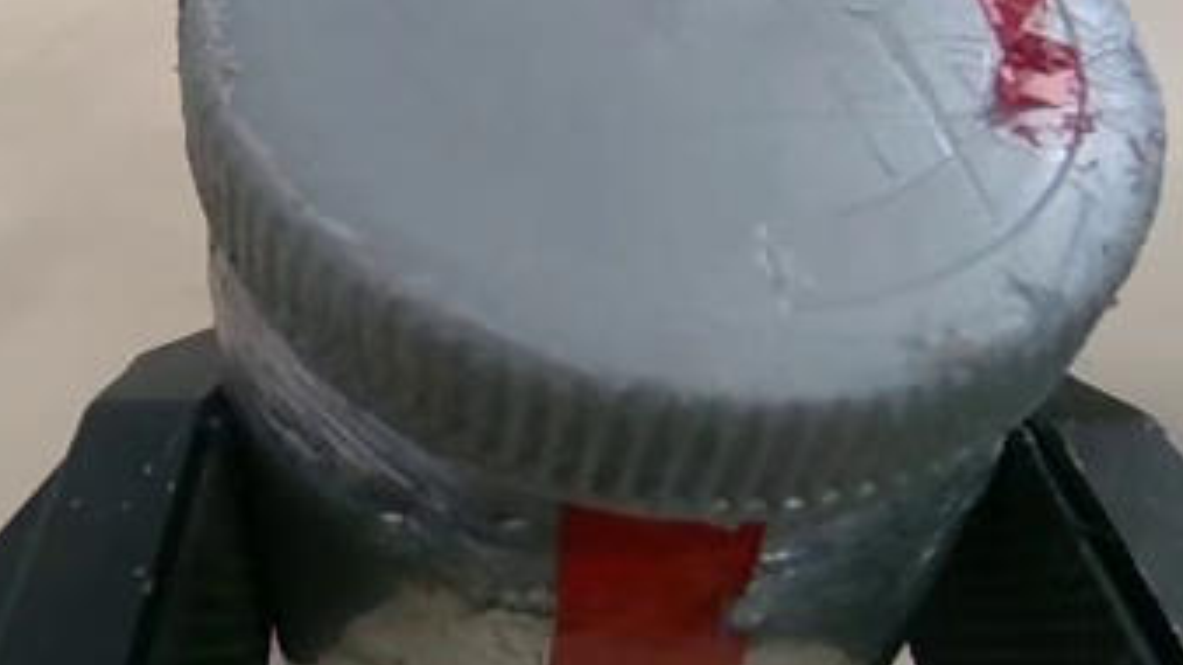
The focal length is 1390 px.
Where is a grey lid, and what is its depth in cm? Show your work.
Pixel: (607, 148)
Opposite edges: (182, 57), (1156, 196)
Apparent size = √((1156 − 182)² + (196 − 57)²) = 984 px
Real size ≈ 4.5 cm
Depth = focal length × real size ÷ apparent size = 1390 × 4.5 ÷ 984 = 6.4 cm
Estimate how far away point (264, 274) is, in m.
0.061
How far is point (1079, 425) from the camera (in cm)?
7.5
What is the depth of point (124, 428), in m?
0.076
